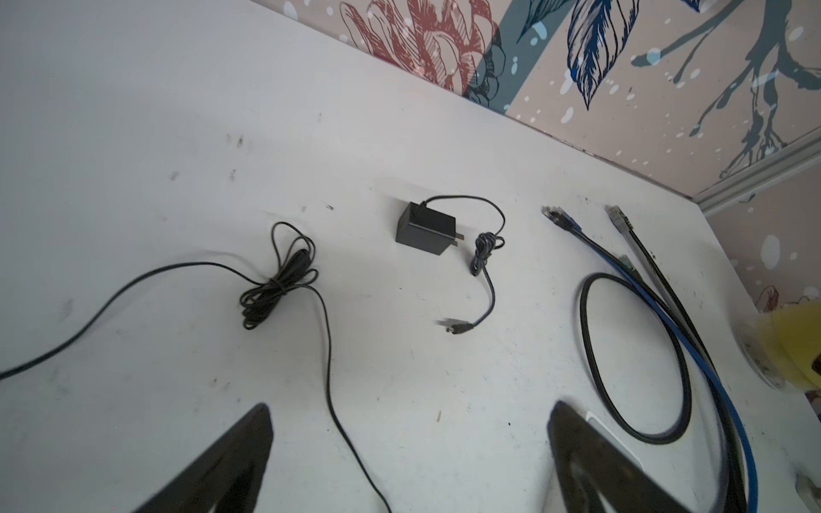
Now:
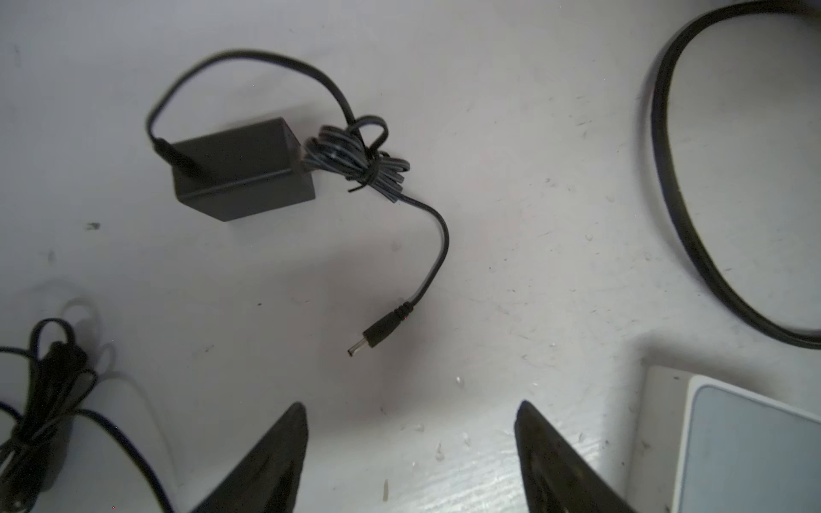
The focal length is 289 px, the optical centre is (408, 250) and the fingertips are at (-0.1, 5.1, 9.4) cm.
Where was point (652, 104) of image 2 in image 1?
[581, 295]
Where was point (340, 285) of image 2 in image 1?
[440, 300]
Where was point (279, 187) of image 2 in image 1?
[437, 241]
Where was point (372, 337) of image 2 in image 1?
[456, 329]
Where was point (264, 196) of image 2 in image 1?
[428, 241]
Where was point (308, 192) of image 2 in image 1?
[440, 251]
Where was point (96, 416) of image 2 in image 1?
[321, 292]
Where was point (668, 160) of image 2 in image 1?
[585, 321]
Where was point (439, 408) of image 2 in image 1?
[473, 384]
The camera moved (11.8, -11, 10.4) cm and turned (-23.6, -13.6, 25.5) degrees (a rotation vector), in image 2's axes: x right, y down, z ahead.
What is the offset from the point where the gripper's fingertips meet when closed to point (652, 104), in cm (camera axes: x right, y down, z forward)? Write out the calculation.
In image 1: (581, 295)
Lens distortion: small, but non-square pixels can throw off triangulation
Depth: about 15.8 cm
Right of the camera: about 13.4 cm
Down from the camera: about -7.5 cm
From the fingertips = (right, down, depth) - fingertips = (13.4, -7.5, 15.8) - (-0.1, 5.1, 9.4) = (13.5, -12.6, 6.4) cm
If I closed now, would that point be between the fingertips? no
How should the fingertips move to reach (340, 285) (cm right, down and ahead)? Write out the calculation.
In image 1: (440, 300)
Lens distortion: small
Without the rotation = (440, 300) rotated by (23.6, 13.6, -25.5) degrees = (506, 145)
Parallax in x = 506 - 340 = 166 px
Pixels from centre = 506 - 408 = 98 px
Depth = (focal length * move right - pixels from centre * move ahead) / parallax = (289 * 11.8 - 98 * 10.4) / 166 = (3410.2 - 1019.2) / 166 = 2391 / 166 = 14.4 cm
Right of the camera = (x - centre x) * depth / focal length = (340 - 408) * 14.4 / 289 = -3.4 cm
Down from the camera = (y - centre y) * depth / focal length = (285 - 250) * 14.4 / 289 = 1.7 cm
From the fingertips = (right, down, depth) - fingertips = (-3.4, 1.7, 14.4) - (-0.1, 5.1, 9.4) = (-3.3, -3.4, 5.0) cm
If I closed now, would that point be between the fingertips? no
